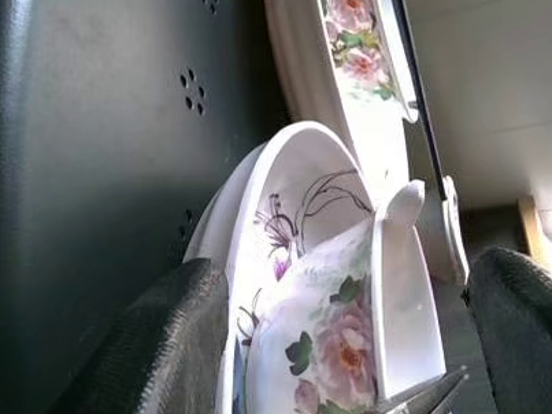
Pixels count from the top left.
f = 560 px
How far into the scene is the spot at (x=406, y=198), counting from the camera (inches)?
Estimated at 7.4 in.
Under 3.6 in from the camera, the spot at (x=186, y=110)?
No
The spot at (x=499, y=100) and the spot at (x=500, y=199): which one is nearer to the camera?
The spot at (x=499, y=100), by the look of it.
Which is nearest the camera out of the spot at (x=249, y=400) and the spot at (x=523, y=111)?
The spot at (x=249, y=400).
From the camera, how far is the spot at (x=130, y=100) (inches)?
6.5 in, roughly.
